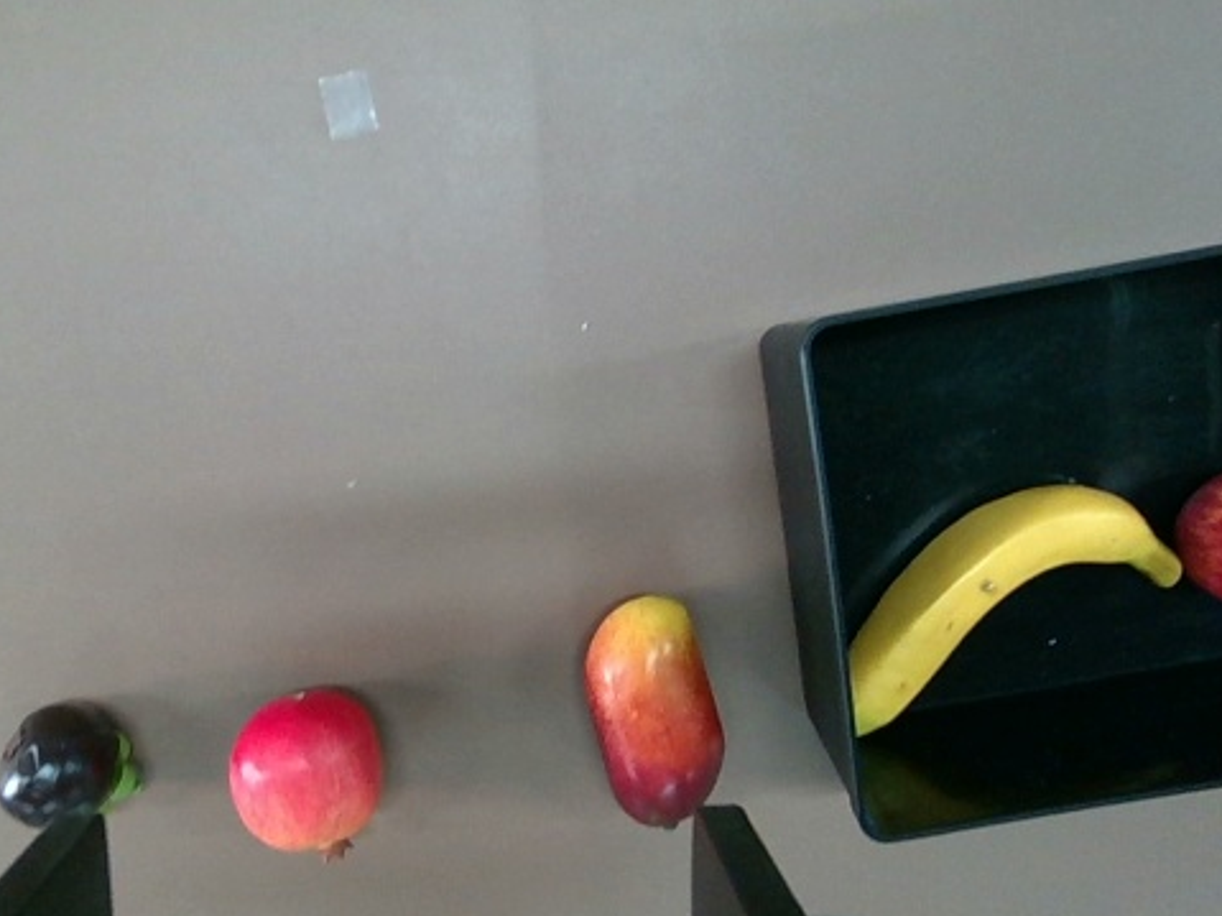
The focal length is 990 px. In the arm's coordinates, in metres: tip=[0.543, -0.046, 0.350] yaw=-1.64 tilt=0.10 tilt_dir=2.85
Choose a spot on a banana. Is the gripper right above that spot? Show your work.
Banana: pixel (1026, 534)
Spot straight below the gripper: (464, 452)
Error right in the picture ≈ 0.275 m
Error up in the picture ≈ -0.038 m
Picture right, in the arm's axes = (cos(yaw), sin(yaw)) = (cos(-1.64), sin(-1.64)) = (-0.069, -0.998)
Picture up, in the arm's axes = (-sin(yaw), cos(yaw)) = (0.998, -0.069)
Move = error right · picture right + error up · picture up = 0.275 · (-0.069, -0.998) + (-0.038) · (0.998, -0.069) = (-0.057, -0.272) m
Target = tip + move = (0.543, -0.046) + (-0.057, -0.272) = (0.486, -0.318) m
Distance to move = √((-0.057)² + (-0.272)²) = 0.278 m
Lined up (within 0.02 m)? 0.278 ≥ 0.02, so no
